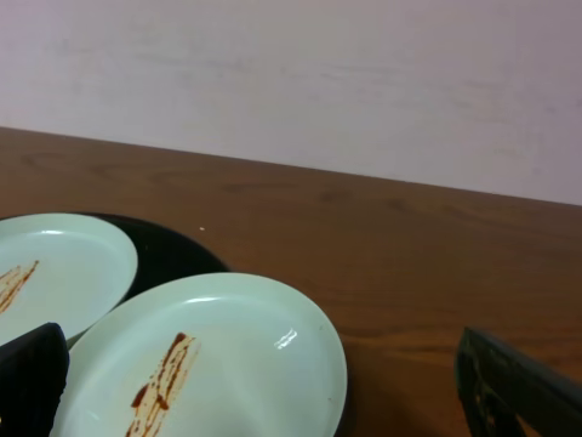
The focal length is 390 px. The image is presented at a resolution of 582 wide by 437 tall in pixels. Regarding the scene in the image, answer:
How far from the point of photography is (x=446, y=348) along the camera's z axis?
330mm

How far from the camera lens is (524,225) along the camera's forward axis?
53.0 centimetres

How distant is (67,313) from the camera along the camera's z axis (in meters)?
0.298

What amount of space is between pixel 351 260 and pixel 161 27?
1.350 ft

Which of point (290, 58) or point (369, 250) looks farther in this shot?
point (290, 58)

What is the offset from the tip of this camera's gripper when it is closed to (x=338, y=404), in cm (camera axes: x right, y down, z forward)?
(3.4, 6.7, 12.3)

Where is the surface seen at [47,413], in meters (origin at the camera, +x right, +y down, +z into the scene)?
(-0.055, 0.044, 0.083)

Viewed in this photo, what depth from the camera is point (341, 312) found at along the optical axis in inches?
13.85

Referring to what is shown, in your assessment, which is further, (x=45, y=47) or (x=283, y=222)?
(x=45, y=47)

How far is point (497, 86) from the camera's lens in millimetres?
544

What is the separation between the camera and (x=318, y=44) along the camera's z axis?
0.532 meters

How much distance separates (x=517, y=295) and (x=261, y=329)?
267mm

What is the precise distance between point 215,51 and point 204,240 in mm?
289

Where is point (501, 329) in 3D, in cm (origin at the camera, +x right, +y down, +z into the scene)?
(18.2, 9.7, 35.9)

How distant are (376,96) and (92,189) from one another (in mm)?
403

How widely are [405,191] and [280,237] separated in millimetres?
233

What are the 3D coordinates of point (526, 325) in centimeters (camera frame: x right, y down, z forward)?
(20.8, 9.5, 36.6)

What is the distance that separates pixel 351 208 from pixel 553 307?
0.767 ft

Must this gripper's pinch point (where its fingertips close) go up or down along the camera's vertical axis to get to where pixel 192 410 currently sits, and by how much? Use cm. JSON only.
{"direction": "down", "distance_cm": 8.3}

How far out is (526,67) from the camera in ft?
1.743

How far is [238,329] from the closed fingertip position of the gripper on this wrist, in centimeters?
20.2

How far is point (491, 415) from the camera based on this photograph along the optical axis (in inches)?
3.42

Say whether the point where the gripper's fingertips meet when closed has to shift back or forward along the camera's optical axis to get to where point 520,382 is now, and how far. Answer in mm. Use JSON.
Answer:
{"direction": "back", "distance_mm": 18}

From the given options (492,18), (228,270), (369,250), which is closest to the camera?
(228,270)

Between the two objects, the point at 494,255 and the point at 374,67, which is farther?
the point at 374,67

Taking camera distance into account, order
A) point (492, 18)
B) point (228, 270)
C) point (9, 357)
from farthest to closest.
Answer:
1. point (492, 18)
2. point (228, 270)
3. point (9, 357)

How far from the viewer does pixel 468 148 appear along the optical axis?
23.09 inches
